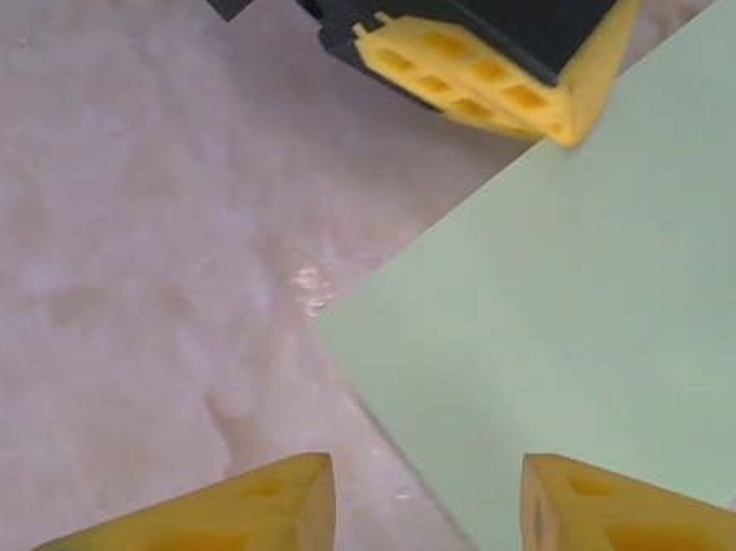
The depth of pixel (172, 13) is 0.23 metres.
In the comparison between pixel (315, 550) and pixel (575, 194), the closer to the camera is pixel (315, 550).
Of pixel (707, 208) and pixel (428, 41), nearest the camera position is pixel (428, 41).
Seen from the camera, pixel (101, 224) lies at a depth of 0.20 metres.
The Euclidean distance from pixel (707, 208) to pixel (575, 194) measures 0.04 metres.
